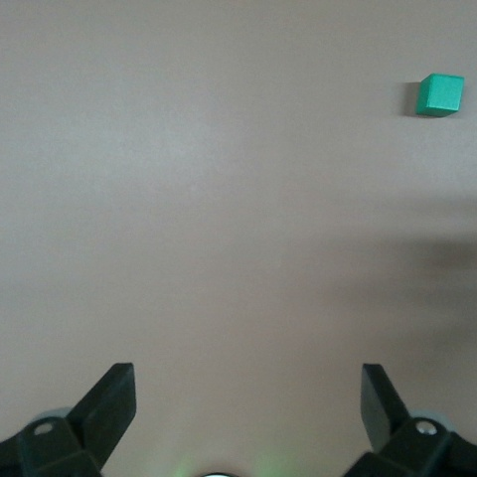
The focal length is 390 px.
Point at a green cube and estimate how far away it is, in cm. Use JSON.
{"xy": [441, 89], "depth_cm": 56.0}
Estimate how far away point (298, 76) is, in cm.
60.9
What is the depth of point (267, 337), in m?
0.675
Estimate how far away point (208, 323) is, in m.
0.674
